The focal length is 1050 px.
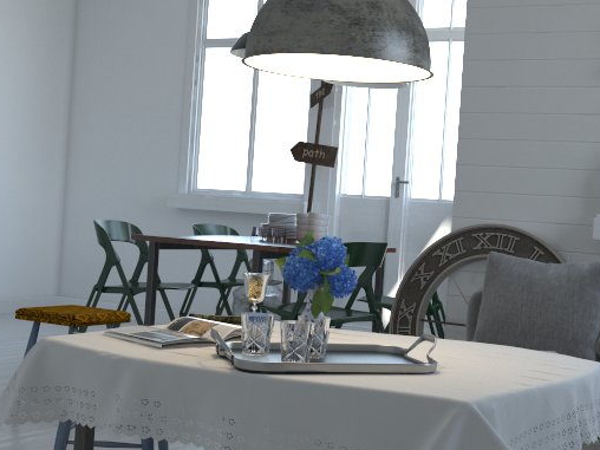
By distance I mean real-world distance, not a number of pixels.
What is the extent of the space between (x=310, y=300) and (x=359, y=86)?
516 cm

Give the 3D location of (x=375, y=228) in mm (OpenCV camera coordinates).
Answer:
(638, 30, 8852)

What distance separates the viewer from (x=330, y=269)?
320 cm

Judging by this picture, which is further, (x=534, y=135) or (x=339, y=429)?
(x=534, y=135)

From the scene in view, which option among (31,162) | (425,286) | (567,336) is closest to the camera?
(567,336)

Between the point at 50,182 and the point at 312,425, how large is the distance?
8.27m

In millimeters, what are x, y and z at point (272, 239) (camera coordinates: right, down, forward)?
(-931, 487, 36079)

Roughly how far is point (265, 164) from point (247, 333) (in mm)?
6560

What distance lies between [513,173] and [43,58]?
19.7ft

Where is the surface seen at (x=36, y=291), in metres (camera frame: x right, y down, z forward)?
(-2.55, 0.64, 10.42)

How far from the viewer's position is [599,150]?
545 centimetres

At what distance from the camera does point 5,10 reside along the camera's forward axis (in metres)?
9.89

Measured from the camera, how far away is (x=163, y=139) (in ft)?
32.8

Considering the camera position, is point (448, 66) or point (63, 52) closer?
point (448, 66)

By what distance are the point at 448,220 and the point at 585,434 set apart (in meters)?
5.49

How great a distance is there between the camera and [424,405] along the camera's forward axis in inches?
99.2

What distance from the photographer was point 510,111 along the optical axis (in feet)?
18.8

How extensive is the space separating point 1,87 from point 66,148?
39.0 inches

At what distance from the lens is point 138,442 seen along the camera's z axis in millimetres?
5013

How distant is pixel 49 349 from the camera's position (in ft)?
10.2

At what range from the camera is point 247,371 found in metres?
2.75

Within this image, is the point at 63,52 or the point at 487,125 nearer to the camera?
the point at 487,125

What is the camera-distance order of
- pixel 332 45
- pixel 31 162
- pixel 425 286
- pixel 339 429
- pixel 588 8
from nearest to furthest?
pixel 339 429, pixel 332 45, pixel 588 8, pixel 425 286, pixel 31 162
